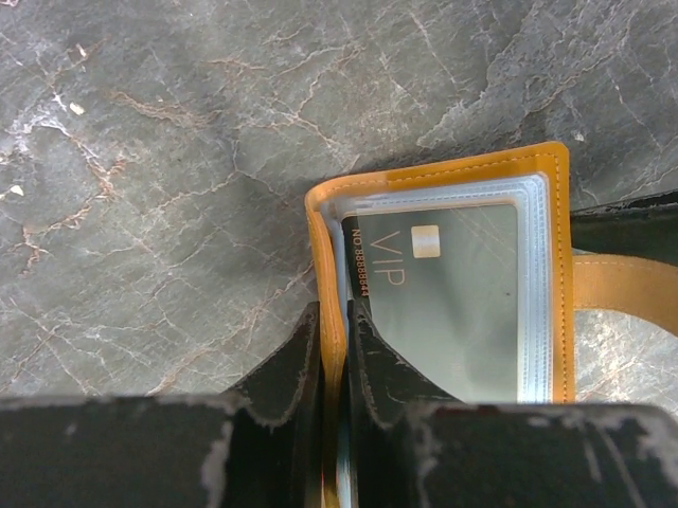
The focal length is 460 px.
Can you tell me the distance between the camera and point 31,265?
0.146 m

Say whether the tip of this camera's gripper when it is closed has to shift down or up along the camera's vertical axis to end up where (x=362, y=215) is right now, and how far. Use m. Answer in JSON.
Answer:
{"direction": "up", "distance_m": 0.031}

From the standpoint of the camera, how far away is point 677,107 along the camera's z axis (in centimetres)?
16.7

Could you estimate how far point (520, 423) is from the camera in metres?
0.033

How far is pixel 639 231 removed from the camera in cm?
14.0

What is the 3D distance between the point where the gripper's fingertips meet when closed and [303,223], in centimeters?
3.3

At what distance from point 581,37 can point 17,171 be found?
0.183 m

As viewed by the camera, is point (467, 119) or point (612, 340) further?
point (612, 340)

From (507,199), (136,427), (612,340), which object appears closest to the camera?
(136,427)

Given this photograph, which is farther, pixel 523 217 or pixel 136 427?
pixel 523 217

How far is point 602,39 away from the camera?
152 mm

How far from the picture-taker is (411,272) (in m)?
0.150

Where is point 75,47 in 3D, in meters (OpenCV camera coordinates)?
(-0.073, -0.057, 0.126)

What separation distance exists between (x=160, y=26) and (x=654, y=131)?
17.4cm

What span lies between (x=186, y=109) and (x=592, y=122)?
13.9cm

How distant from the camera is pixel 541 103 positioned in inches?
6.17

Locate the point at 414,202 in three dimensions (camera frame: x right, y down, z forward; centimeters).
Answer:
(2.4, -1.6, 14.3)

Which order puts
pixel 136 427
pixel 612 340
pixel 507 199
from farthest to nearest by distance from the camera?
pixel 612 340, pixel 507 199, pixel 136 427

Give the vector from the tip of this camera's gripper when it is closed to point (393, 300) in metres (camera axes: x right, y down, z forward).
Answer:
(0.019, -0.003, 0.006)

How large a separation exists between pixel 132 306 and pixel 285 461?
128 mm

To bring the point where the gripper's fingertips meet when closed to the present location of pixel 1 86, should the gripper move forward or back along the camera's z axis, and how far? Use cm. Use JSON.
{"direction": "back", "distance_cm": 2.3}

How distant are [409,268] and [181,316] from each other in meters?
0.082

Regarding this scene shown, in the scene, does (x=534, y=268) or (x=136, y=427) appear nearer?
(x=136, y=427)

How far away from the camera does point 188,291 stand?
159 mm

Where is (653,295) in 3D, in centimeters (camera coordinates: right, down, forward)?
(9.9, 1.3, 14.2)

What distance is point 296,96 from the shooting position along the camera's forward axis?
0.142 m

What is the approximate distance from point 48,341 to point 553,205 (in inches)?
6.79
